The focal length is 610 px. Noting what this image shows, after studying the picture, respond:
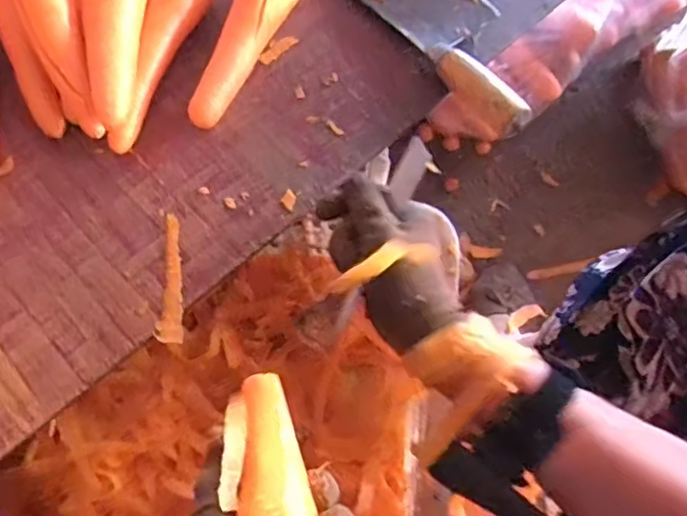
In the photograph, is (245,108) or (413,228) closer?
(413,228)

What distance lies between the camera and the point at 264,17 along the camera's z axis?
510 mm

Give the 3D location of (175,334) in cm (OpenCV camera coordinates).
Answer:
(-12.2, 5.5, 43.2)

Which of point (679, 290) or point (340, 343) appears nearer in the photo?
point (679, 290)

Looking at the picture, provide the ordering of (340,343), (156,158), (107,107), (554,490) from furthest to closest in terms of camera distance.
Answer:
(340,343), (156,158), (107,107), (554,490)

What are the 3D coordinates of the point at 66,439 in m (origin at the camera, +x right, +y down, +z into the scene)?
(-0.255, 0.167, 0.546)

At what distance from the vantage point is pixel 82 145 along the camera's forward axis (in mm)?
487

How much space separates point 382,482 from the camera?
0.578m

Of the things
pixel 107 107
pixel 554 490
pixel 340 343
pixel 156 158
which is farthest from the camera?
pixel 340 343

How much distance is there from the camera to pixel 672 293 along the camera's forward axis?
1.460ft

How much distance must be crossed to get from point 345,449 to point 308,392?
0.066m

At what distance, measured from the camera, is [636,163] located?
2.813ft

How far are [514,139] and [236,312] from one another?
0.508 metres

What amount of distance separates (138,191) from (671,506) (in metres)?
0.408

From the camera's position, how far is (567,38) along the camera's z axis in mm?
810

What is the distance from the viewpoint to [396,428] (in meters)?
0.608

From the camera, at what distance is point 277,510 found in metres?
0.321

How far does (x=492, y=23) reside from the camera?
54.6 cm

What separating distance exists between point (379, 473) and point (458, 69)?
38.1cm

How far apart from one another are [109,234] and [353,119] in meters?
0.220

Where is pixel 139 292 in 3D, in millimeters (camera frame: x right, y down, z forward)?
(-153, 25, 445)

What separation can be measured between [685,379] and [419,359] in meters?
0.174

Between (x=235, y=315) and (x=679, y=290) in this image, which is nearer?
(x=679, y=290)
